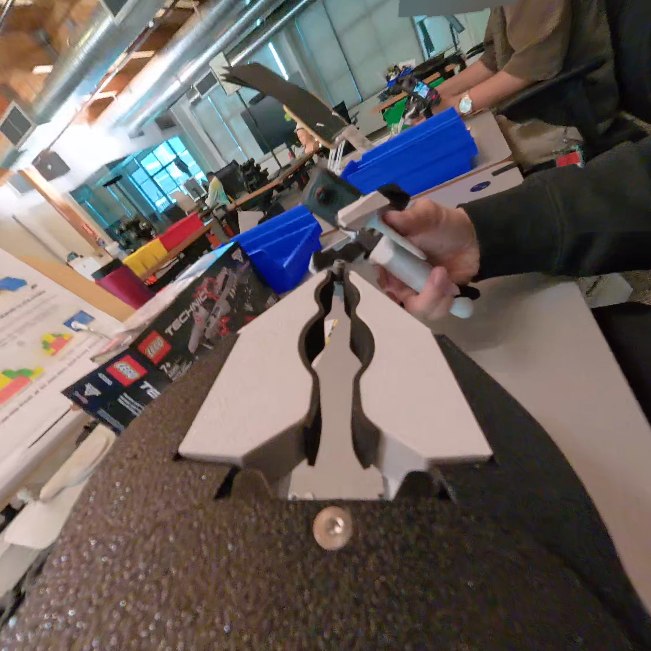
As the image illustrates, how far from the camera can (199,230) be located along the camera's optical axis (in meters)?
2.202

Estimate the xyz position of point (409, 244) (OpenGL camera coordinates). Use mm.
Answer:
(58, 57, -214)

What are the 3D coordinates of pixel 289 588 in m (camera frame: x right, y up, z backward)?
(-0.005, -0.036, -0.046)

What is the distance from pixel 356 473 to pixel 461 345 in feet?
0.498

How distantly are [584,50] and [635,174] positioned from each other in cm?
88.6

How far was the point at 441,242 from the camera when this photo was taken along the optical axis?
27.0 centimetres

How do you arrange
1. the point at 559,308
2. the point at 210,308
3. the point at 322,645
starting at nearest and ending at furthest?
the point at 322,645 < the point at 559,308 < the point at 210,308

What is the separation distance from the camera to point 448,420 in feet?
0.236

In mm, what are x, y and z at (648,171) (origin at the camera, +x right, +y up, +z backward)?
(269, 129, -250)

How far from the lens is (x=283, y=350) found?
0.092 metres

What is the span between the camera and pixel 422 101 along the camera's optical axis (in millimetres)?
891

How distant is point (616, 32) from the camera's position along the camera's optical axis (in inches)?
30.02

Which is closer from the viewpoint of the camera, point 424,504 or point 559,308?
point 424,504

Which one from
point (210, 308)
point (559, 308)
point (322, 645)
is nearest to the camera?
point (322, 645)

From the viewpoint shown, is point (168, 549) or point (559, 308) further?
point (559, 308)

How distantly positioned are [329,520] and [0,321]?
0.561 m

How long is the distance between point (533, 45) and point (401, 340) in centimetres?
109.4

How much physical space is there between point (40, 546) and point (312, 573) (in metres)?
0.552

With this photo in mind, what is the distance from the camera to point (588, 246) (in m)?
0.271

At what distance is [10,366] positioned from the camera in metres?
0.409

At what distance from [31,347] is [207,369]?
489 mm

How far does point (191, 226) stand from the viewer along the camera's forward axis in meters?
2.240
